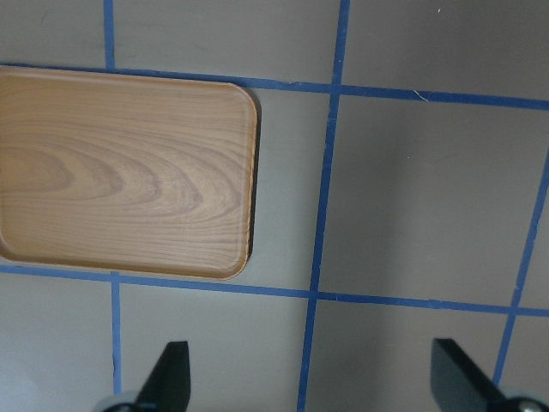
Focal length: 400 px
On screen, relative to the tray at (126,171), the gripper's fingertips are lower.
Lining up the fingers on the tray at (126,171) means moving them 18.6cm to the left and 6.5cm up.
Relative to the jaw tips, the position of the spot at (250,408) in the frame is lower.
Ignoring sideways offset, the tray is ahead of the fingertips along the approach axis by 30.2cm.
